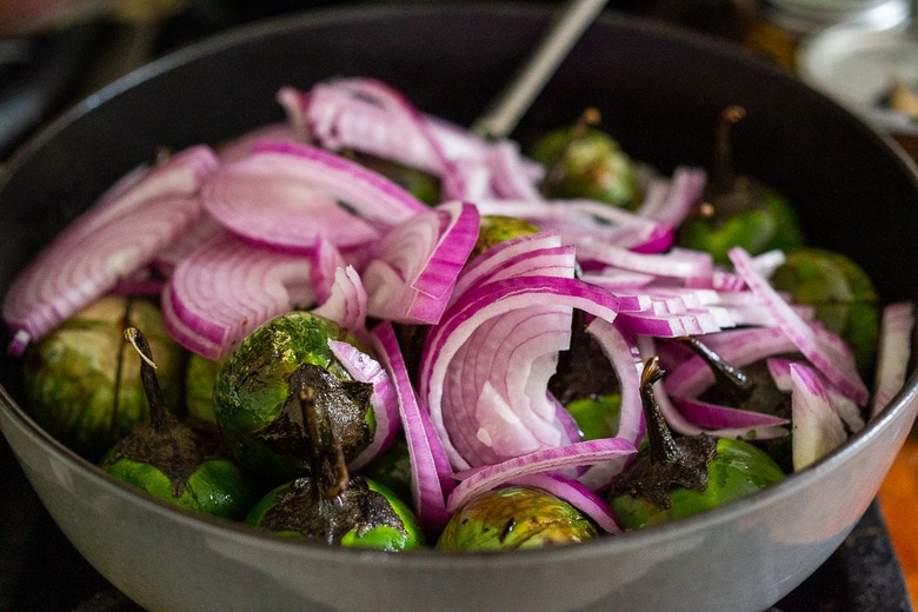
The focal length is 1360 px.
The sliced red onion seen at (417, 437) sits 380 mm from the camera.
